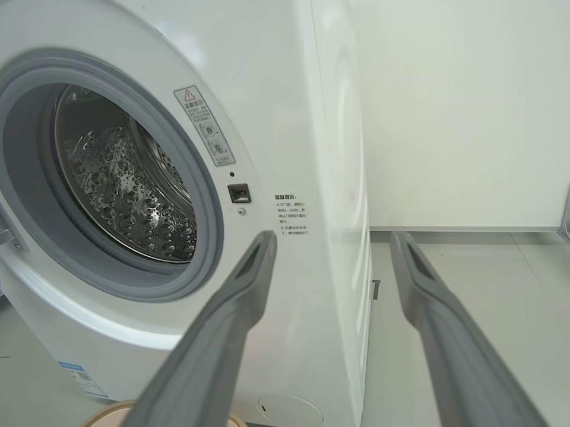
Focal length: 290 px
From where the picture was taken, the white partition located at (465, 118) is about 80 centimeters away.
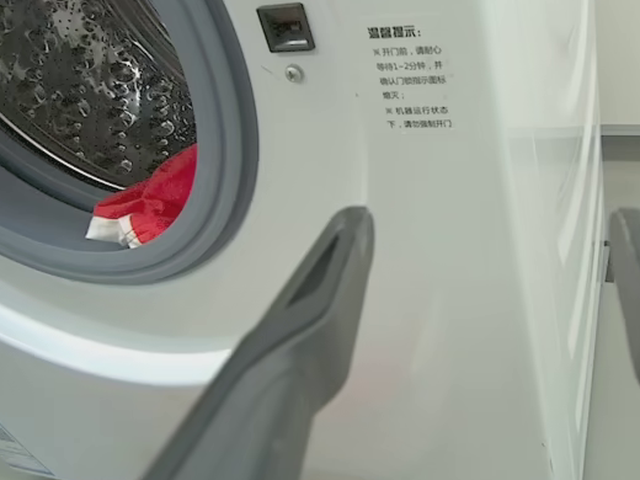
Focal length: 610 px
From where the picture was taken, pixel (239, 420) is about 7 centimeters away.
